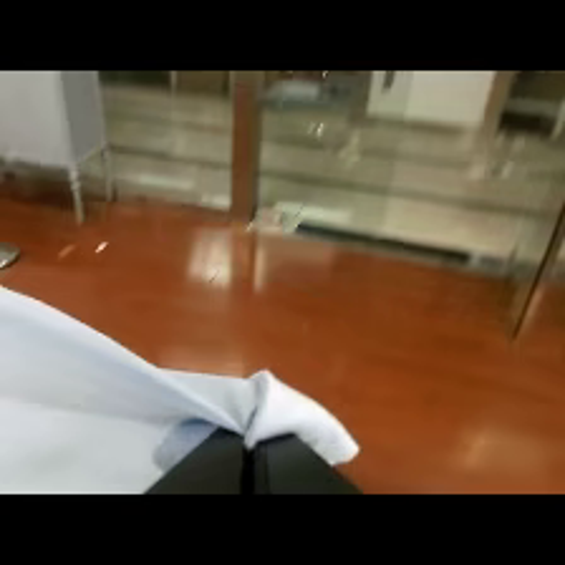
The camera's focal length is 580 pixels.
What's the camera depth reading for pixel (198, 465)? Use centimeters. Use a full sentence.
Seen from the camera, pixel (198, 465) lies at a depth of 14.7 cm.
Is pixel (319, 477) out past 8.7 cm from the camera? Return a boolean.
True
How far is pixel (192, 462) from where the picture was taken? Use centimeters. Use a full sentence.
The distance between the lens and pixel (192, 462) is 14.9 cm.
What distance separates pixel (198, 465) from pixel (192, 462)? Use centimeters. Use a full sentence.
Measured in 3D, the distance from pixel (198, 465) to pixel (192, 462) is 0.2 cm.
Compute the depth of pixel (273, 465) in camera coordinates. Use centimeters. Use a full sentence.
Pixel (273, 465) appears at a camera distance of 15.1 cm.
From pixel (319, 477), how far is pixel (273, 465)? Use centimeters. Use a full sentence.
From pixel (319, 477) to pixel (273, 465) it is 1.5 cm.
